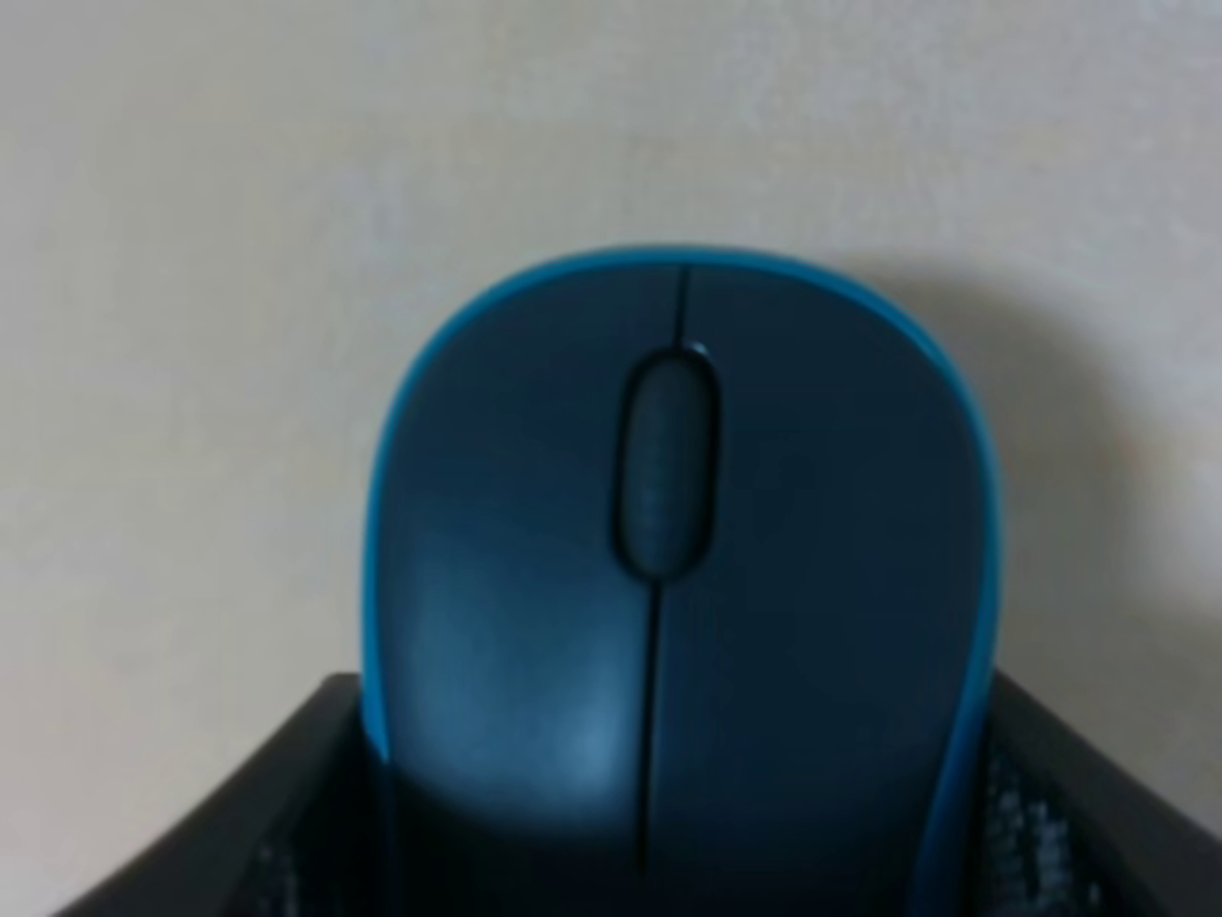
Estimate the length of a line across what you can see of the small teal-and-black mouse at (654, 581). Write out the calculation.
Physical size ≈ 5.8 cm
Opposite edges: (365, 580), (997, 583)
Size in the image = √((997 - 365)² + (583 - 580)²) = 632 px
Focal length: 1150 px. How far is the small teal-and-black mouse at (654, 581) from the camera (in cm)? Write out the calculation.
Distance = focal length · physical size / size in the image = 1150 · 5.8 / 632 = 10.6 cm
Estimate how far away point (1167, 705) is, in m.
0.164
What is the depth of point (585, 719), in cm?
9.8
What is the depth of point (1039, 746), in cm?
9.9
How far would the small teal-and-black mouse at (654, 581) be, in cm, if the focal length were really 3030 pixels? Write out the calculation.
Distance = focal length · physical size / size in the image = 3030 · 5.8 / 632 = 27.8 cm
